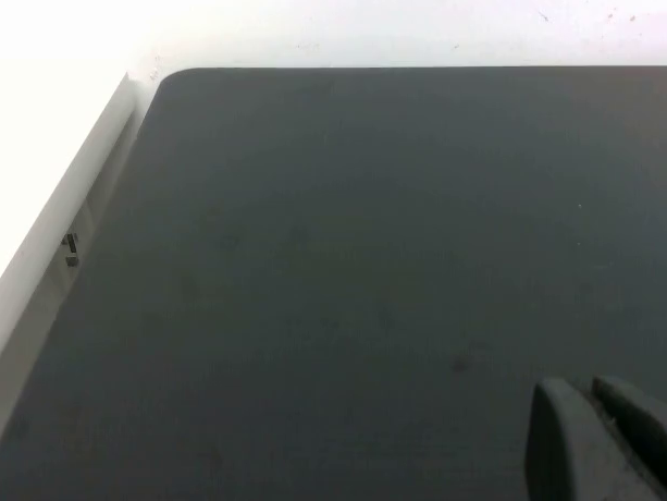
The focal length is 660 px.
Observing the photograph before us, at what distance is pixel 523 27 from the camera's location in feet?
1.684

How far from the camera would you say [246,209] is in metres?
0.358

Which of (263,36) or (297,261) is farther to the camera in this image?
(263,36)

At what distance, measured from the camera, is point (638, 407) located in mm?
99

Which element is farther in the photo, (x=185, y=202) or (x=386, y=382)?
(x=185, y=202)

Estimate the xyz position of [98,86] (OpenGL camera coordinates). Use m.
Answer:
(-0.169, 0.118, -0.480)

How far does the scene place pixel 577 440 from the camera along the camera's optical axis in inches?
3.52

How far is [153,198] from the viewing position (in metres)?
0.363

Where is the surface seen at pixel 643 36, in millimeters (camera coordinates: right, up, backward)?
(239, 165, -520)

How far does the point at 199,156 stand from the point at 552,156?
0.216 metres

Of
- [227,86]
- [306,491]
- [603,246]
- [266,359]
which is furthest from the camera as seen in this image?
[227,86]

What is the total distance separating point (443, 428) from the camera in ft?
0.834

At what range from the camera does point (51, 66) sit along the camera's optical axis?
0.501 m

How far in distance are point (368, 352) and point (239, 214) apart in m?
0.117

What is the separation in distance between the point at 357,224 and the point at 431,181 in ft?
0.205

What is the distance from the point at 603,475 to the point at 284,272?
24.5 centimetres

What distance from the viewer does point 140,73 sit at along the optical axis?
525 millimetres

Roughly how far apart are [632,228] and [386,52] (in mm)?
246

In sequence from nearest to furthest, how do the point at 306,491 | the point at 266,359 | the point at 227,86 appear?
the point at 306,491
the point at 266,359
the point at 227,86

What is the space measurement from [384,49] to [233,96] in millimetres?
134

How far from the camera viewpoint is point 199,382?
26.6 cm

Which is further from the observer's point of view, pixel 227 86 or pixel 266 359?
pixel 227 86

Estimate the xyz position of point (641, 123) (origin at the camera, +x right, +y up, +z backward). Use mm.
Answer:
(206, 85, -451)
